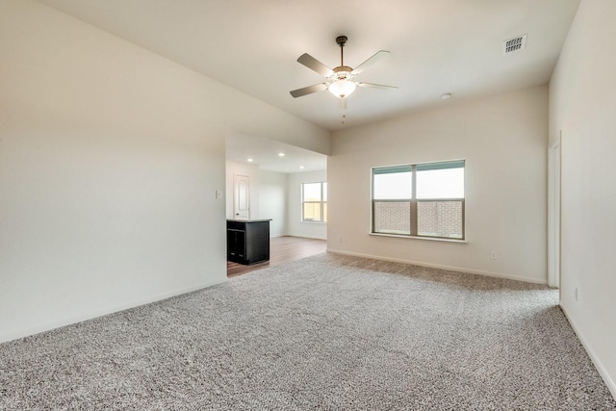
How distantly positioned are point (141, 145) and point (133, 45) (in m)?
1.10

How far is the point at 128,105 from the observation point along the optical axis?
288 cm

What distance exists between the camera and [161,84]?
10.3 ft

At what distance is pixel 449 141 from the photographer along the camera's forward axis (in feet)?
14.9

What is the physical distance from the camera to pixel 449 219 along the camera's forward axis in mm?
4656

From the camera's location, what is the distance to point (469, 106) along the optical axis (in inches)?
171

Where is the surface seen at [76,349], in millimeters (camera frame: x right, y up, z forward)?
(-1838, -1146, 2066)

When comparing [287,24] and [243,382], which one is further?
[287,24]

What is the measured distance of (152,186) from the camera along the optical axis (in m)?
3.08

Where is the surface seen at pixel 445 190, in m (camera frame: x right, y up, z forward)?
(2.48, 0.28, 4.71)

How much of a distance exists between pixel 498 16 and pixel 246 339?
367 cm

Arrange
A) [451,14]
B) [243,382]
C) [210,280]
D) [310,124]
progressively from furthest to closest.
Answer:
[310,124]
[210,280]
[451,14]
[243,382]

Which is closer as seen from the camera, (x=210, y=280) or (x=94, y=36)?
(x=94, y=36)

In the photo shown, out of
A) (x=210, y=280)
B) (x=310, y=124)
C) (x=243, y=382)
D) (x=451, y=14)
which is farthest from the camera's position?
(x=310, y=124)

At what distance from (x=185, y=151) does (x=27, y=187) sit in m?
1.51

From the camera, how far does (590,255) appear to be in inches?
80.2

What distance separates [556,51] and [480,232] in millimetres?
2575

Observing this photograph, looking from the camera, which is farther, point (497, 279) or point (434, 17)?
point (497, 279)

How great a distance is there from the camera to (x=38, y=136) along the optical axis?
233 centimetres

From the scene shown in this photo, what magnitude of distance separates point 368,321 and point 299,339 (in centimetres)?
74

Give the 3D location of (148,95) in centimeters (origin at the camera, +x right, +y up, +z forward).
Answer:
(-186, 128, 304)

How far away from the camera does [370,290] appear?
11.5 feet

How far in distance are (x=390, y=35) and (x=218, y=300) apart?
11.5 feet
